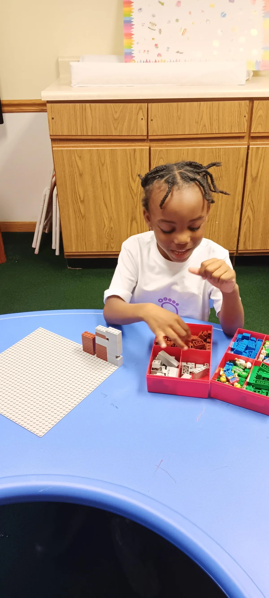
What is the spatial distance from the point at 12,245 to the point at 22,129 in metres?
0.77

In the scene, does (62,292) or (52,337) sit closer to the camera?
(52,337)

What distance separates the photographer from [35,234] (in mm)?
2842

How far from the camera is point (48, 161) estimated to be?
288cm

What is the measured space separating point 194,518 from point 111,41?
8.72 ft

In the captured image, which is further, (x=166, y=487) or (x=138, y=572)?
(x=138, y=572)

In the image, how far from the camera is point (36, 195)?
9.88 ft

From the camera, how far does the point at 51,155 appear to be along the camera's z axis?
113 inches

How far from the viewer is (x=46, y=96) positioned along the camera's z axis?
206 cm

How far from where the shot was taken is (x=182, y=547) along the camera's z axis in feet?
1.98

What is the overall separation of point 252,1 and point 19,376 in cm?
237

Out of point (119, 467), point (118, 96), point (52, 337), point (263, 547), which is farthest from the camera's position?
point (118, 96)

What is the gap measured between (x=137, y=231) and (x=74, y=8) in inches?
53.0

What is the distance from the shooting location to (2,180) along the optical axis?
9.75 ft

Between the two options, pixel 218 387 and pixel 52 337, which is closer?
pixel 218 387

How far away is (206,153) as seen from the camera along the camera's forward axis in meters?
2.21

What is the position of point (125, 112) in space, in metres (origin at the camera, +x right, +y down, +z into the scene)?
(-0.04, -0.92, 2.11)

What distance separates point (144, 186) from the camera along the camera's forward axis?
1062mm

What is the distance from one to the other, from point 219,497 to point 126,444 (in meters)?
0.18

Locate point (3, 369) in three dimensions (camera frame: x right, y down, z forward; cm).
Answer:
(-29, 15, 94)

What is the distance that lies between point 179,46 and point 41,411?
2.20m

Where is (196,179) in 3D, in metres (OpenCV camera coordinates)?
(0.14, -0.27, 0.96)

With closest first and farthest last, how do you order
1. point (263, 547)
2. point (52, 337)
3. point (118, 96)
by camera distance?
point (263, 547)
point (52, 337)
point (118, 96)
